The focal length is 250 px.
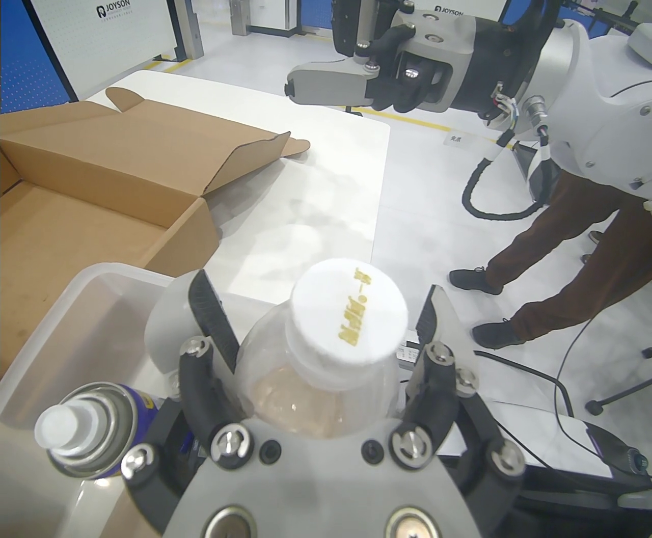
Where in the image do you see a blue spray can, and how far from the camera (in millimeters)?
[87, 433], 91 millimeters

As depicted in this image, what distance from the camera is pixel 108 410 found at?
0.10 metres

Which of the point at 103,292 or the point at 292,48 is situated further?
the point at 292,48

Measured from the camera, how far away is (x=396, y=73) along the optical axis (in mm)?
143

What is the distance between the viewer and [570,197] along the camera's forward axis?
70.0 cm

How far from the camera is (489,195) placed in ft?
5.30

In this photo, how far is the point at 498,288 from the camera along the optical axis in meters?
1.12

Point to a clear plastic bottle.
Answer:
[326, 386]

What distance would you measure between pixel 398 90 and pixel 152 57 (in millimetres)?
3658

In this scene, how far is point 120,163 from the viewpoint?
0.25 metres

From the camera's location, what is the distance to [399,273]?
3.908ft

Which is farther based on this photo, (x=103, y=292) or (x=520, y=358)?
(x=520, y=358)

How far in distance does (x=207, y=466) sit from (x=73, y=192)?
40.4 cm

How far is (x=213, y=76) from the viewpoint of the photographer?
230.9 centimetres

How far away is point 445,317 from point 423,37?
16.9 centimetres

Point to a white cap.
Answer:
[348,311]

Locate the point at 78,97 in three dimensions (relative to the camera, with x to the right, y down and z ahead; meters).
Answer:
(-2.016, -1.519, 1.809)

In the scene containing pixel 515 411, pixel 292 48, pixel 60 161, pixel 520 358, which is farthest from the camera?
pixel 292 48

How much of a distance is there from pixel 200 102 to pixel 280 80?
250.4 cm

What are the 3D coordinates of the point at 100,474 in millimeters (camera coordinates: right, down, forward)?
(-95, 83, 94)
